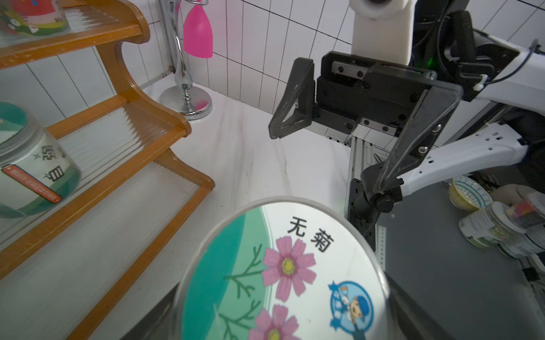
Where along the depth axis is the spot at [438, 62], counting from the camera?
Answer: About 21.2 centimeters
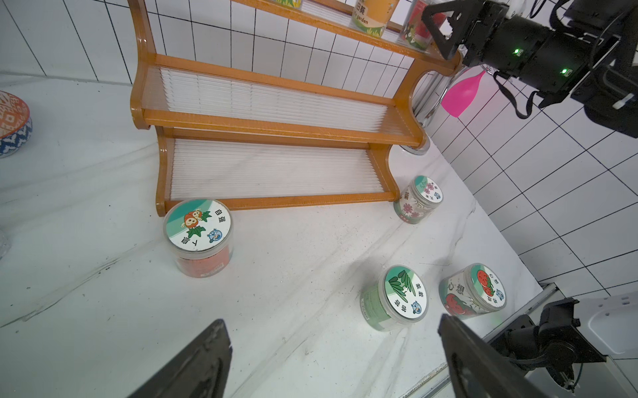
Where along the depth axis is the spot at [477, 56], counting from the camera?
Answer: About 27.4 centimeters
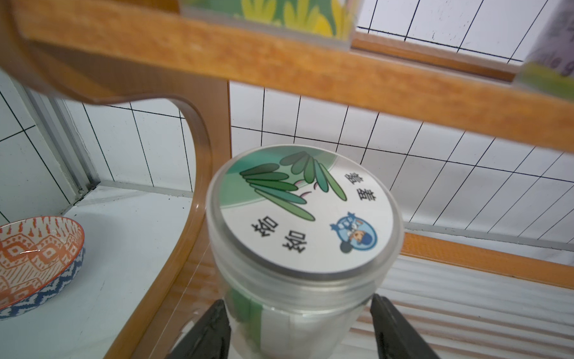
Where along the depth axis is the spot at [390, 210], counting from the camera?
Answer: About 9.1 centimeters
